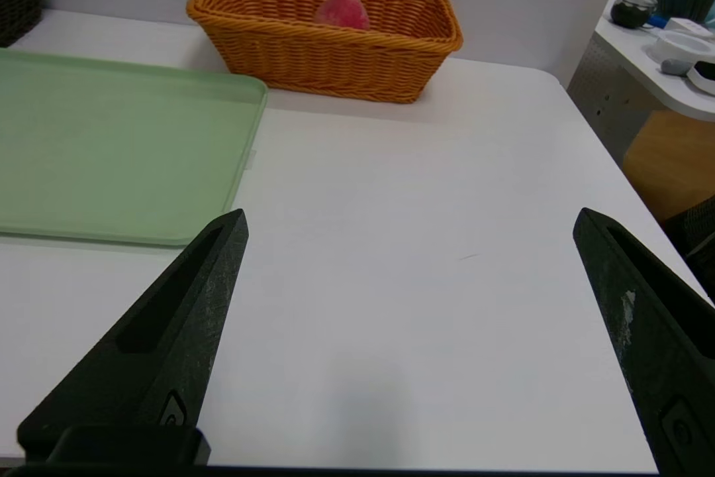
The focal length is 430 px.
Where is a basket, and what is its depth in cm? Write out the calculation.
Pixel: (342, 60)
Edge pixels: (218, 52), (454, 52)
Size in the image = 454 − 218 = 236 px
True size ≈ 25.9 cm
Depth = focal length × true size / size in the image = 430 × 25.9 / 236 = 47.2 cm
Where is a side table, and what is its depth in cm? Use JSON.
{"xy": [693, 99], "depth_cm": 64.8}
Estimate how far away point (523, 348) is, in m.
0.299
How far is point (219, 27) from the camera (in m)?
0.432
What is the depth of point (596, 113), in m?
0.964
